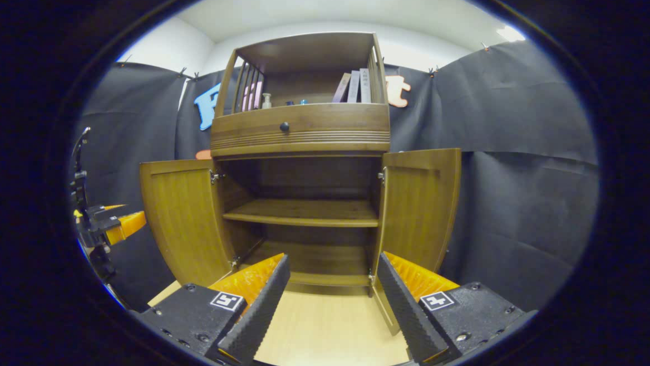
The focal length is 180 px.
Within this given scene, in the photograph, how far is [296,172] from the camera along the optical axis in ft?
2.96

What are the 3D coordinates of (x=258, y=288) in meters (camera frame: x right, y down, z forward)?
(-0.044, 0.076, 0.090)

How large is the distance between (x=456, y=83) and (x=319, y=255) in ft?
4.82

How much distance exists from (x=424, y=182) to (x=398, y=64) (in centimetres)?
132.9

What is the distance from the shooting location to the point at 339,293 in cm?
57.8

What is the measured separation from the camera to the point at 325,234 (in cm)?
92.5

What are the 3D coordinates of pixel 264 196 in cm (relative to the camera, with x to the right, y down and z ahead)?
(-31.6, 8.0, 87.7)

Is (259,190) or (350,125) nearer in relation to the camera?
(350,125)

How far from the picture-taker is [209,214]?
1.683ft

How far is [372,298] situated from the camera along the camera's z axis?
527 mm

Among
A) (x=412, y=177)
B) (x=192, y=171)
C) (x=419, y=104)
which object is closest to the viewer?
(x=412, y=177)

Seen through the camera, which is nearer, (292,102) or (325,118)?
(325,118)

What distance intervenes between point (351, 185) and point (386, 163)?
46.0 cm

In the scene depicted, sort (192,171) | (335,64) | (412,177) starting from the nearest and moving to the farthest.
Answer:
(412,177) < (192,171) < (335,64)

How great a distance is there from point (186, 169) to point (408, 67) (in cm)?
155.5

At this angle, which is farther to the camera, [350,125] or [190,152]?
[190,152]

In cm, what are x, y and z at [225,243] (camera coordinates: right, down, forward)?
(-39.1, 26.0, 57.5)

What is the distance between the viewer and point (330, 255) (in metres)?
0.79

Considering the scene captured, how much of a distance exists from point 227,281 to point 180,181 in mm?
472

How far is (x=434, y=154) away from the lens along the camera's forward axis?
0.21 meters

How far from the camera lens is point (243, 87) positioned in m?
0.66

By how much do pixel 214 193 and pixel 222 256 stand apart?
282 mm

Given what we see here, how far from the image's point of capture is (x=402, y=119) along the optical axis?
1015mm
